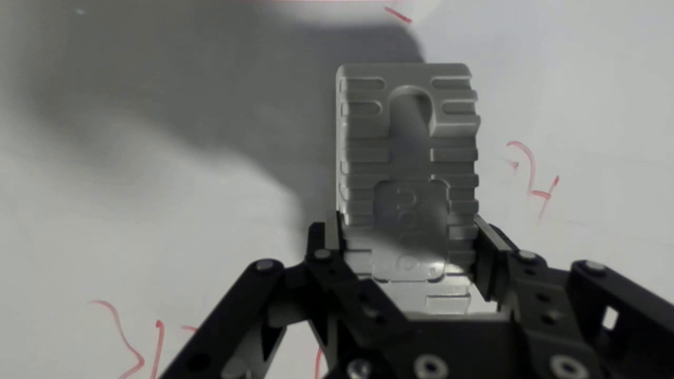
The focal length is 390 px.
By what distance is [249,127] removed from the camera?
0.192 m

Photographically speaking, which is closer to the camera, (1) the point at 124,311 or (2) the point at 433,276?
(2) the point at 433,276

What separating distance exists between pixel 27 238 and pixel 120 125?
0.078 metres

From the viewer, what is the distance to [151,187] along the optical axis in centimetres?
19.4

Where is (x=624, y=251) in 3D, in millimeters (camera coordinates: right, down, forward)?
(163, 35, 218)

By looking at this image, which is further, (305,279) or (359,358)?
(305,279)

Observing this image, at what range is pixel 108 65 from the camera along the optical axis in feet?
0.603

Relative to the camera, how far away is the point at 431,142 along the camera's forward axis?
14.2 cm

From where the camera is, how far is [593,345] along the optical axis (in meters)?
0.117

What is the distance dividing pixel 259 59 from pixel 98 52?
2.98 inches

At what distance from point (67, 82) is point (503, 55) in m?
0.215

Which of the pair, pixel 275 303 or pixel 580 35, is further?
pixel 580 35

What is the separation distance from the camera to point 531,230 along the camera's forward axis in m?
0.212

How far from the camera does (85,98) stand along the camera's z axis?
0.610 ft

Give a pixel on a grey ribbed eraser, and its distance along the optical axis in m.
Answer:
(408, 158), 0.141 m

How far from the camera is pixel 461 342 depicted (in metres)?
0.092

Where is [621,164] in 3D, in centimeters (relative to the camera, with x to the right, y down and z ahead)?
(15.4, -1.4, 20.9)
